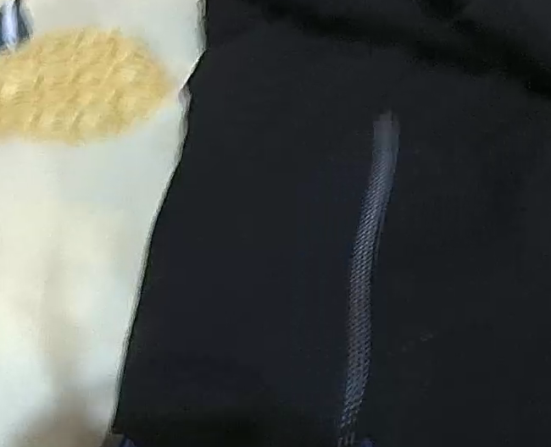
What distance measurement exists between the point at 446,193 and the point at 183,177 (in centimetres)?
10.8

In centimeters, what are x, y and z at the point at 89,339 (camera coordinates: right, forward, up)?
(-6.4, 16.7, -3.9)

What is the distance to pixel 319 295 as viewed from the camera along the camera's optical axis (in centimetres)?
17.0

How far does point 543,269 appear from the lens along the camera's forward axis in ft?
0.64

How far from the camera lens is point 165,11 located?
32.3cm

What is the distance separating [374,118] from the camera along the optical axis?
0.768 ft

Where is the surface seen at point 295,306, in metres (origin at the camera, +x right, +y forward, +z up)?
(0.006, 0.165, -0.026)

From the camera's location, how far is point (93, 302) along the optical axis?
177mm

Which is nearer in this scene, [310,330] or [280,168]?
[310,330]

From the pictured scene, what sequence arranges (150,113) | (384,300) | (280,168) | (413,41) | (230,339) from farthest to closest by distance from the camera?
1. (413,41)
2. (150,113)
3. (280,168)
4. (384,300)
5. (230,339)

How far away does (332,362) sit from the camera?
0.510 ft

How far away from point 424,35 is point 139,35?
17.2 cm

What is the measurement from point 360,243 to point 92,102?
0.507ft

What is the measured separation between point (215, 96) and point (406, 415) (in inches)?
5.82

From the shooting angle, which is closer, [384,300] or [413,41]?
[384,300]

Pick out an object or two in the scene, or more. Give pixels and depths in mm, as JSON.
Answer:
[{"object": "black coat", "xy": [505, 279], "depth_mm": 189}, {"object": "grey zip", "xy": [365, 270], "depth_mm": 181}]

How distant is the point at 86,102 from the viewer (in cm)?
24.9

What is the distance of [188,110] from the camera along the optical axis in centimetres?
21.7
